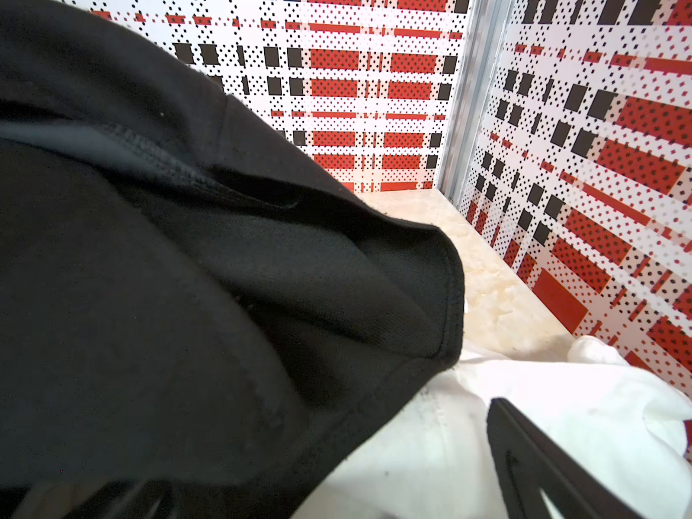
Which is closer: the point at column 495, row 171, the point at column 213, row 395?
Options: the point at column 213, row 395 | the point at column 495, row 171
Answer:
the point at column 213, row 395
Say the depth of the point at column 594, row 241.
Options: 28.4 cm | 44.4 cm | 108.4 cm | 69.4 cm
Answer:
28.4 cm
Does the point at column 493, row 225 appear deeper in the image than the point at column 396, row 174?
Options: Yes | No
Answer:
No
Guess how far the point at column 540, row 415 is from the lens.
Options: 6.0 cm | 15.0 cm | 9.5 cm | 23.6 cm
Answer:
15.0 cm
